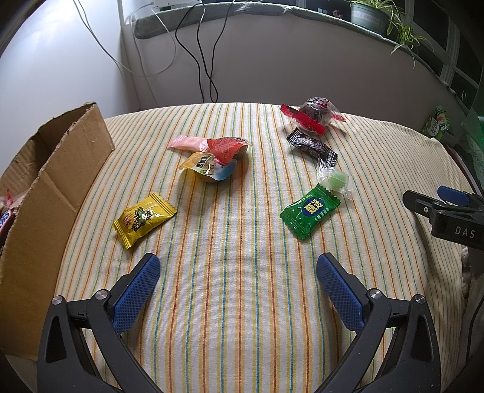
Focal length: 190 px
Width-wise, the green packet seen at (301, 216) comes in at 2.1 centimetres.
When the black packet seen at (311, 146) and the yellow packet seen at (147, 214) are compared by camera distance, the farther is the black packet.
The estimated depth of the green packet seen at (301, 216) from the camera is 12.1 centimetres.
